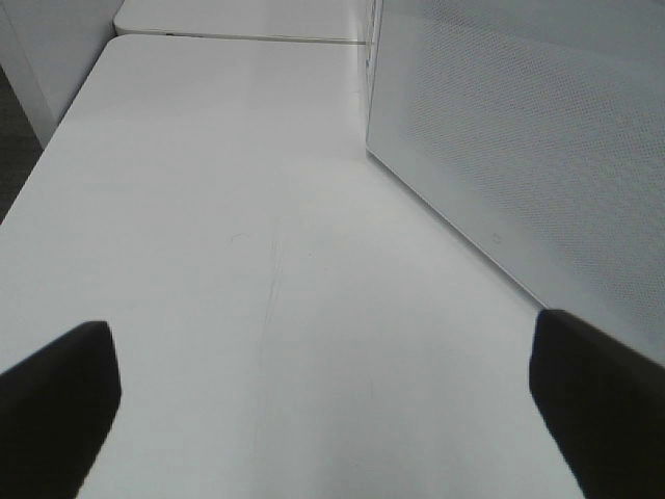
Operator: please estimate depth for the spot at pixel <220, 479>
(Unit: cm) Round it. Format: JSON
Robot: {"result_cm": 33}
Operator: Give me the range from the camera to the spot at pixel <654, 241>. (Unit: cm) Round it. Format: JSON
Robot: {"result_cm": 31}
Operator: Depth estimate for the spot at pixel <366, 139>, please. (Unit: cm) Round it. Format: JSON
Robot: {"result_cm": 53}
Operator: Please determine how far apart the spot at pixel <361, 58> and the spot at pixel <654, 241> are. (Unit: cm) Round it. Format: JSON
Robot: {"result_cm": 46}
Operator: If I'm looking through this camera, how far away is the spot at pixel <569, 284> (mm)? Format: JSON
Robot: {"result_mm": 376}
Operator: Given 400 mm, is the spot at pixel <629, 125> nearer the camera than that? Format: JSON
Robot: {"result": true}
